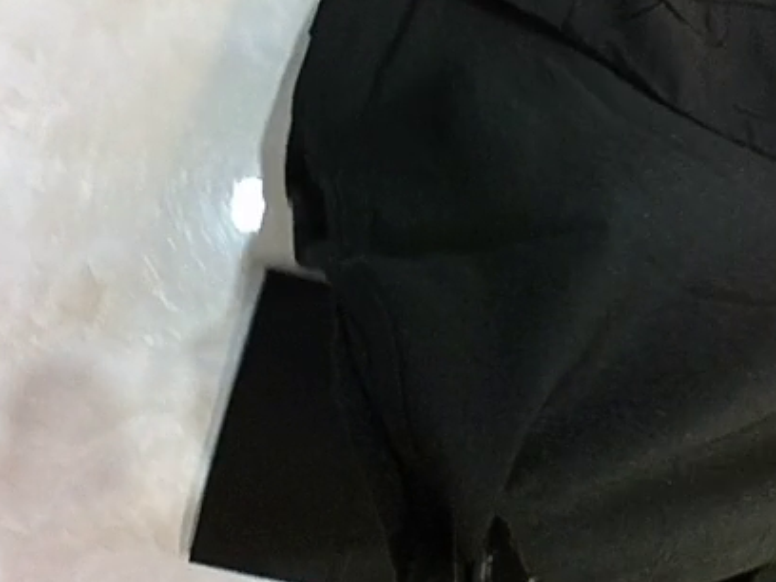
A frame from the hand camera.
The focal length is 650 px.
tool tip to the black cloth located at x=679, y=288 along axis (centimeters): 16.5
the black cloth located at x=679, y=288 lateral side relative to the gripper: right
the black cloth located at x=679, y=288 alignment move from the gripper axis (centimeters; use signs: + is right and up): [9.1, -5.4]
